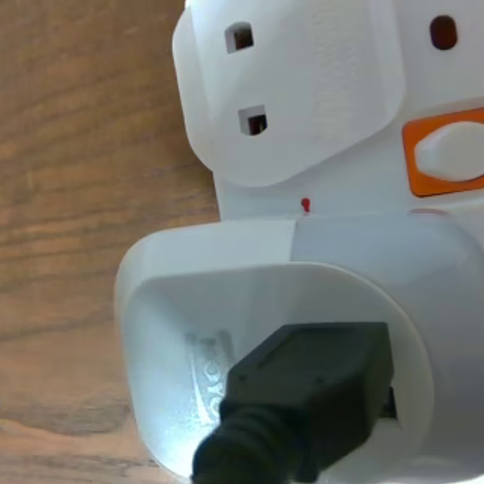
> Left or right of the claw is the black plug?
right
> Compute the depth of the black plug in camera coordinates. Measure in mm.
51 mm
> From what the wrist cam shows, up or down to be dead-on the black plug?
up
